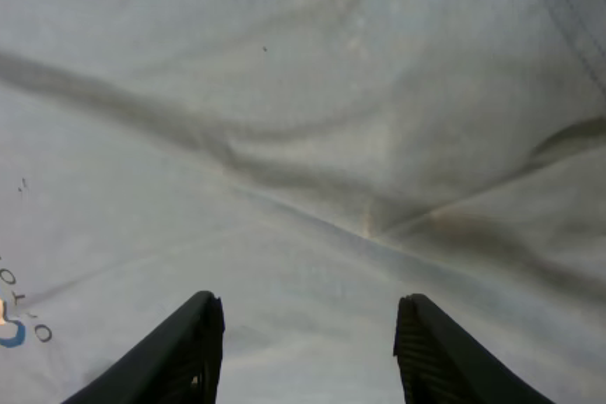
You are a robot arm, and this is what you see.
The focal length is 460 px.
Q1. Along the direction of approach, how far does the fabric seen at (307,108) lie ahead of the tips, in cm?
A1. 12.3 centimetres

